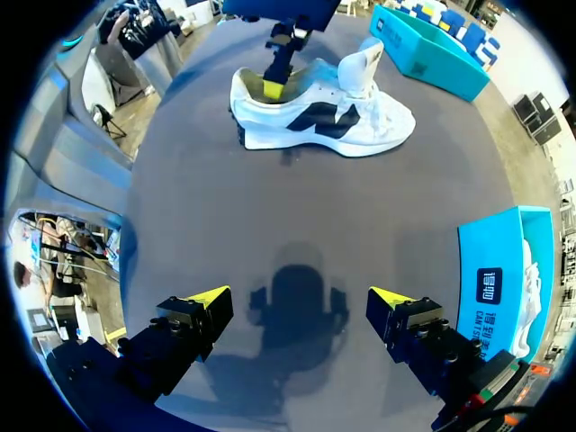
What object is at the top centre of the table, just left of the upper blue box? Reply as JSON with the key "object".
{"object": "white shoe"}
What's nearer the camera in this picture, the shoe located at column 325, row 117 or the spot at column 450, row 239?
The shoe located at column 325, row 117.
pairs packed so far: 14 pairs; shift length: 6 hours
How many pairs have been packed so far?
So far, 14 pairs have been packed.
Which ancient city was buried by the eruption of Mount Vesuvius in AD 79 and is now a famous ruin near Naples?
Pompeii was buried by the eruption of Mount Vesuvius in AD 79.
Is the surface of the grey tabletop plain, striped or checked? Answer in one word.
Plain
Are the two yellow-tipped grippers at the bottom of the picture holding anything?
No, both of the grippers at the bottom are empty.
